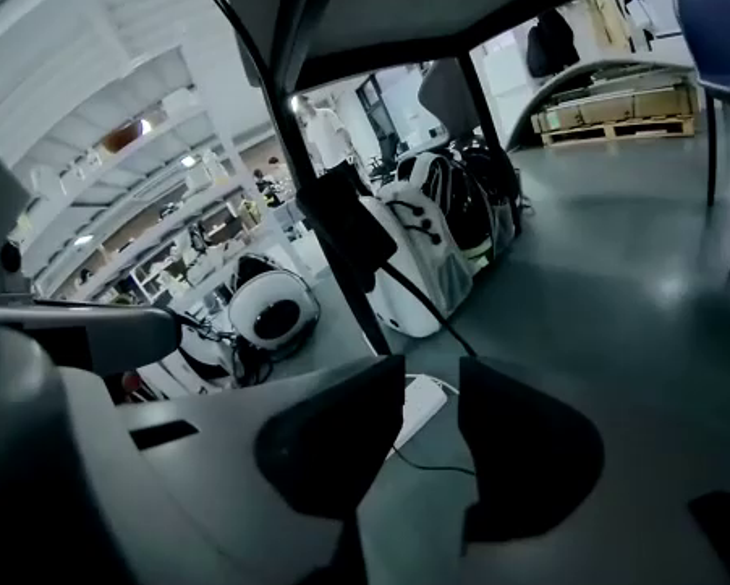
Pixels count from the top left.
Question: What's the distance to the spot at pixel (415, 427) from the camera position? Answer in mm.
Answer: 509

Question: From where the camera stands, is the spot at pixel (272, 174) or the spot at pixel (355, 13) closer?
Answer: spot at pixel (355, 13)

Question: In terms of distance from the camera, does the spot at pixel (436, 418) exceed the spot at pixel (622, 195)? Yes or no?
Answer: No

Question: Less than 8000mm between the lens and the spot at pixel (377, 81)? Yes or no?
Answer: Yes

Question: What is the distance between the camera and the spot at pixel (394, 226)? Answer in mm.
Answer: 579

